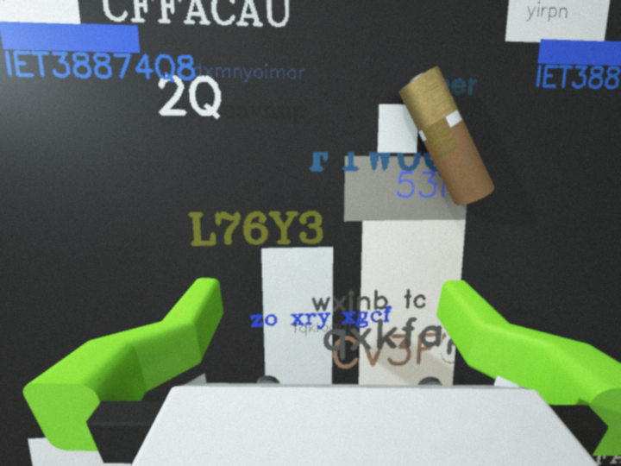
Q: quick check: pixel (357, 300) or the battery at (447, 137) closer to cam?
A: the battery at (447, 137)
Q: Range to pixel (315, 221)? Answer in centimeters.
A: 16.6 cm
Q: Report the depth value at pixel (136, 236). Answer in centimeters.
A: 16.0 cm
